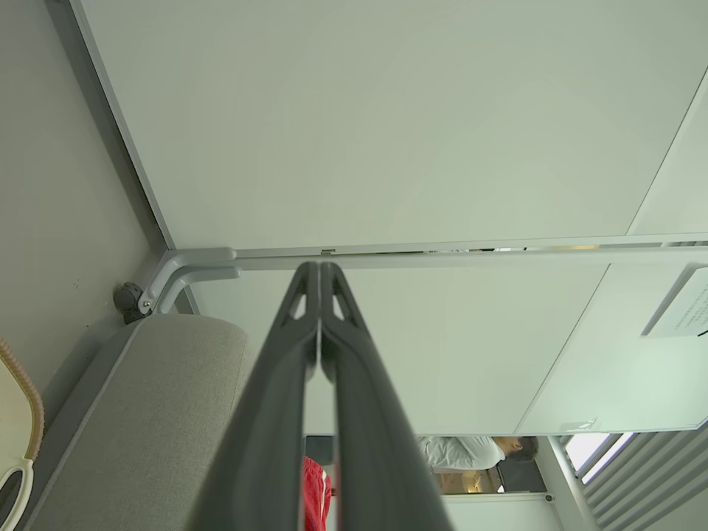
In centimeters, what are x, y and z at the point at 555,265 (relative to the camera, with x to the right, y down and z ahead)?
(52.5, 0.0, 100.7)

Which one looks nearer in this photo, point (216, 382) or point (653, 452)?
point (216, 382)

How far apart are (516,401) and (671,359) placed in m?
0.52

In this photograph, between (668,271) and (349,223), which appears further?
(668,271)

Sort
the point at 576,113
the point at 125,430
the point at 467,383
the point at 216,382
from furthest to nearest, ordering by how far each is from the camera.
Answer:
1. the point at 467,383
2. the point at 576,113
3. the point at 216,382
4. the point at 125,430

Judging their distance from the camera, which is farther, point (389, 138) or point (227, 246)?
point (227, 246)

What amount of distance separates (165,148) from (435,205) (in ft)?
2.02

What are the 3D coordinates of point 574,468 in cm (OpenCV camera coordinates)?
(209.9, 193.9, 367.4)

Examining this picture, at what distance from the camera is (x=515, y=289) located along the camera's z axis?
41.65 inches

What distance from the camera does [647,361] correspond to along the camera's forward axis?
4.318ft

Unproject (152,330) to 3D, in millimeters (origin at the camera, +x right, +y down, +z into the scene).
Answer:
(-390, 127, 663)

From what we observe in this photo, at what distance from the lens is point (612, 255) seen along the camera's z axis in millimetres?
982

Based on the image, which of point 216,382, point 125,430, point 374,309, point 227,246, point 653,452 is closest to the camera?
point 125,430

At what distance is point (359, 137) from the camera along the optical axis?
74.0 cm

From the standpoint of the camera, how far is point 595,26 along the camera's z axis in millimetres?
629

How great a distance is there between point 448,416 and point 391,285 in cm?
75.2

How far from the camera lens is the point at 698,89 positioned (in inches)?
28.36

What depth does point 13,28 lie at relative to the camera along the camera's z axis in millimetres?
486

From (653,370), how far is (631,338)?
0.24 meters

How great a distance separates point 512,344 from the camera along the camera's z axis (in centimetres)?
121.2

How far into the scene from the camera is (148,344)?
0.63 m

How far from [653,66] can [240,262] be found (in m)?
0.95

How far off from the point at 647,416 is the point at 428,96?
1.63m
